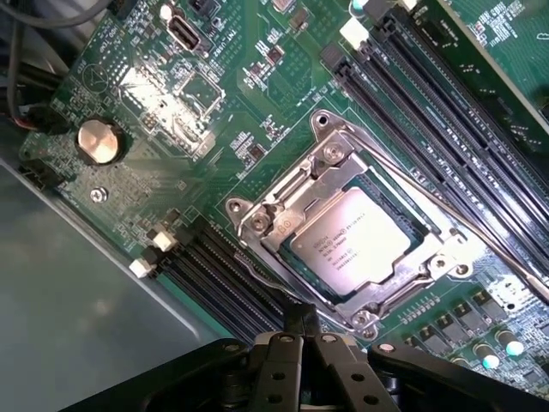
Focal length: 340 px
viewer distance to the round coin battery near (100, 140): 16 centimeters
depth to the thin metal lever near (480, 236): 15 centimeters
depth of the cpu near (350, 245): 15 centimeters
